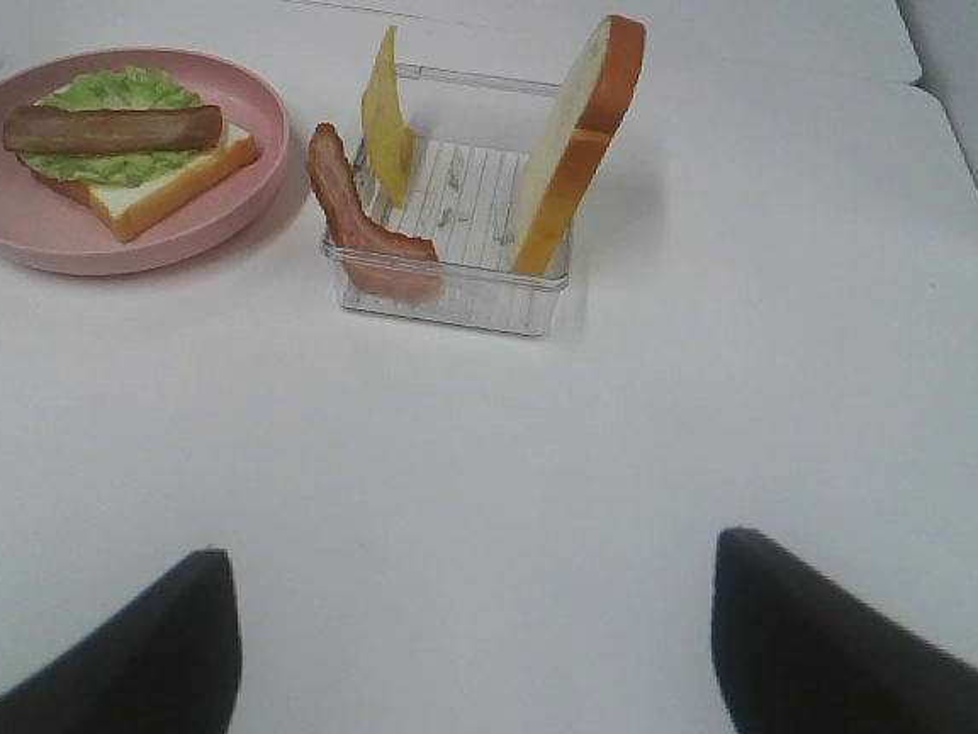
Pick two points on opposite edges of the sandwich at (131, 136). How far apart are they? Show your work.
Real size ≈ 11.1 cm
Edges: (52, 188), (197, 93)
Size in the image = √((197 - 52)² + (188 - 93)²) = 173 px
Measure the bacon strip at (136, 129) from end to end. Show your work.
Real size ≈ 12.6 cm
Edges: (4, 129), (221, 129)
Size in the image = 221 - 4 = 217 px
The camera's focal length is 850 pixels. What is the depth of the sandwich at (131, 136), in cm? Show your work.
Distance from the camera = focal length · real size / size in the image = 850 · 11.1 / 173 = 54.5 cm
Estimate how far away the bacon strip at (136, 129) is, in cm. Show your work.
Distance from the camera = focal length · real size / size in the image = 850 · 12.6 / 217 = 49.4 cm
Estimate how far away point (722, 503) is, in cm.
41.1
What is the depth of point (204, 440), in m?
0.42
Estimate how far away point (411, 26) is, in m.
0.68
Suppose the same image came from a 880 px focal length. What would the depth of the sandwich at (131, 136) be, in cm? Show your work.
Distance from the camera = focal length · real size / size in the image = 880 · 11.1 / 173 = 56.5 cm
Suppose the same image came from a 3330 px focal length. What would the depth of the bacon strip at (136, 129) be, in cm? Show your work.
Distance from the camera = focal length · real size / size in the image = 3330 · 12.6 / 217 = 193.4 cm
